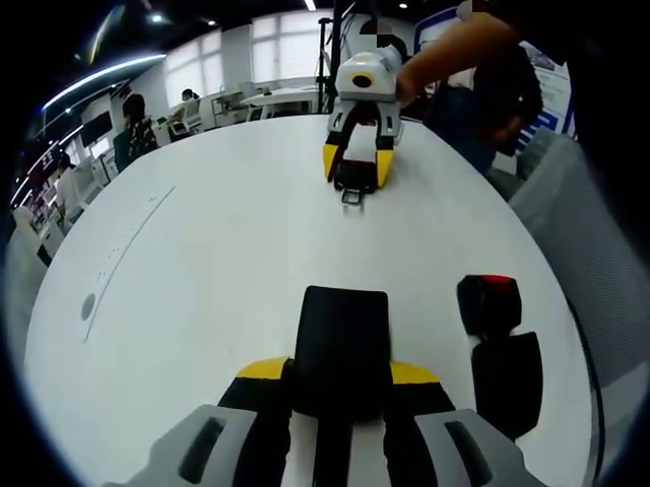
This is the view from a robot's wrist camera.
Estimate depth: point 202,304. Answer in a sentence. I'd estimate 150mm.
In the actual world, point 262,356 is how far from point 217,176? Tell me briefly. Roughly 302mm in a straight line.
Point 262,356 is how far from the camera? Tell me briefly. 127mm, roughly.
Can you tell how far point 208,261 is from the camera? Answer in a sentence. I'd estimate 179mm.
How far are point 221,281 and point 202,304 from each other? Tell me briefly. Roughly 27mm.
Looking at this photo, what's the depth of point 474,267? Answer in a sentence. Its depth is about 177mm.
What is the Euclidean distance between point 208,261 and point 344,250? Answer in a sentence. I'd say 130mm.
